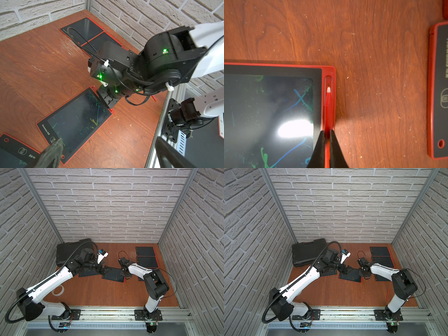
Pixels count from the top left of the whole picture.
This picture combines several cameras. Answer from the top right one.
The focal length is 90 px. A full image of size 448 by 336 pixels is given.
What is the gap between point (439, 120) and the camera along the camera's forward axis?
4.72 inches

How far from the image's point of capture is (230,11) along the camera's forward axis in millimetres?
83

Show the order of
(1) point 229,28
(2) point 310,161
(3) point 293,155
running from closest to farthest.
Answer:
1. (2) point 310,161
2. (1) point 229,28
3. (3) point 293,155

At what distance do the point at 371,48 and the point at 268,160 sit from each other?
0.576 ft

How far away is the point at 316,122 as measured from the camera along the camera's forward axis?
0.109m

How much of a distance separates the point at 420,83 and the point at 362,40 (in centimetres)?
7.9

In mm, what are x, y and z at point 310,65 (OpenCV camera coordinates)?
(-27, -18, 97)

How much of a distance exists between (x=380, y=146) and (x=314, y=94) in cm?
10.2

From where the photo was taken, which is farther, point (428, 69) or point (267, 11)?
point (428, 69)

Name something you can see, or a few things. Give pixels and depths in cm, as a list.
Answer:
- writing tablet [256,68]: 9.4 cm
- red stylus [328,104]: 9.8 cm

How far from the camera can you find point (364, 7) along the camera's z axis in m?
0.094

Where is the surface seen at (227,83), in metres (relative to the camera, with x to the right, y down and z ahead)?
(-0.121, 0.000, 0.094)

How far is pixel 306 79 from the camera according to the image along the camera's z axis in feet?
0.328

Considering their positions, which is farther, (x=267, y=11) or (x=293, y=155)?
(x=293, y=155)

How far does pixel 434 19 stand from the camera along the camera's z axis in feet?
0.334

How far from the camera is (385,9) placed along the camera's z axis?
3.78 inches

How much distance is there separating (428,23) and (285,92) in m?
0.162

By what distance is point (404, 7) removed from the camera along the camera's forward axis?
0.319 ft
